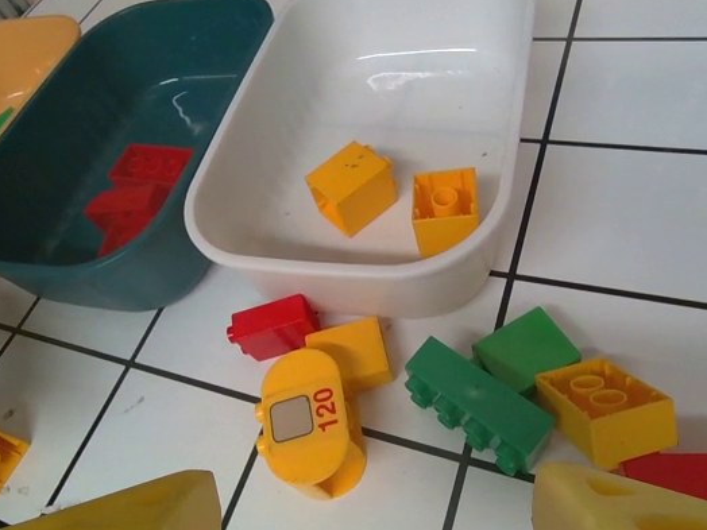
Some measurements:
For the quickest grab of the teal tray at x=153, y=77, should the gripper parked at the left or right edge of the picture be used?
left
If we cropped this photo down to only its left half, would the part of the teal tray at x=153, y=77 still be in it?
yes
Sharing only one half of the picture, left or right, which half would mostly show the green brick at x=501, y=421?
right
